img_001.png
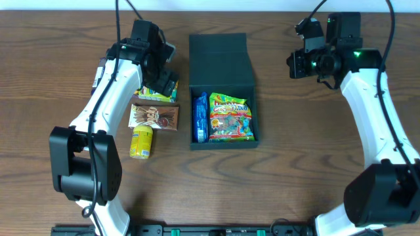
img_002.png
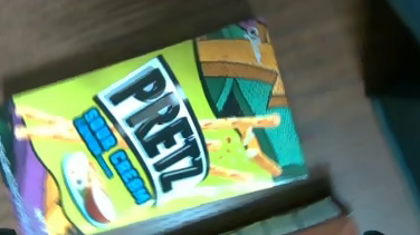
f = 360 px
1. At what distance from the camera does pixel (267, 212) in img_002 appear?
20.3 centimetres
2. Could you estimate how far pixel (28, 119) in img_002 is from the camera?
17.4 centimetres
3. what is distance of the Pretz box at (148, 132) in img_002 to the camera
17.1 centimetres
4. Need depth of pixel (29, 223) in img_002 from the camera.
17.9 centimetres
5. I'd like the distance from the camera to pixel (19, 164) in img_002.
17.6 centimetres
